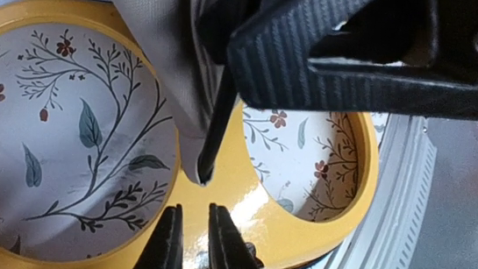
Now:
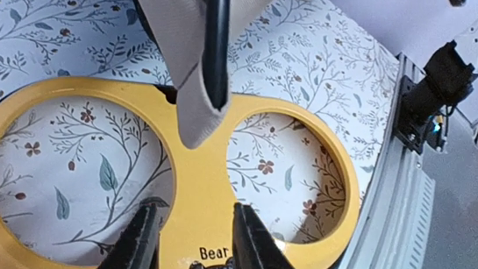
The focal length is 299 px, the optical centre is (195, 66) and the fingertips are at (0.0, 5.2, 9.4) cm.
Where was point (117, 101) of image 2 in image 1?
[103, 30]
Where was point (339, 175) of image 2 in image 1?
[353, 133]
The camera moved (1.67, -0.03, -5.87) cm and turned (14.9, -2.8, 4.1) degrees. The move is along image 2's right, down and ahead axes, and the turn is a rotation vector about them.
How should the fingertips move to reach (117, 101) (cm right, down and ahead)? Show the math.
In image 1: (103, 30)
Lens distortion: too large to triangulate
Depth by eye ≈ 22.6 cm
Right of the camera ≈ -6.1 cm
Down from the camera ≈ 2.7 cm
From the fingertips = (right, down, depth) - fingertips = (-6.1, 2.7, 22.6) - (0.0, 5.2, 9.4) = (-6.1, -2.5, 13.2) cm
Would the fingertips close on that exact spot? no
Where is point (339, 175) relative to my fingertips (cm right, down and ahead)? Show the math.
In image 1: (353, 133)
Lens distortion: large, but it mostly cancels out here
With the camera's turn undone = (353, 133) rotated by (-14.9, 2.8, -4.1) degrees = (397, 211)
Disparity in x = 397 - 339 = 58 px
Pixels from centre = 397 - 195 = 202 px
Depth = (focal length × move right - pixels from centre × move ahead) / disparity = (299 × 1.67 - 202 × (-5.87)) / 58 = (499.33 - (-1185.74)) / 58 = 1685.07 / 58 = 29.1 cm
Right of the camera ≈ 16.0 cm
Down from the camera ≈ 12.2 cm
From the fingertips = (right, down, depth) - fingertips = (16.0, 12.2, 29.1) - (0.0, 5.2, 9.4) = (16.0, 7.0, 19.7) cm
Would the fingertips close on that exact spot? no
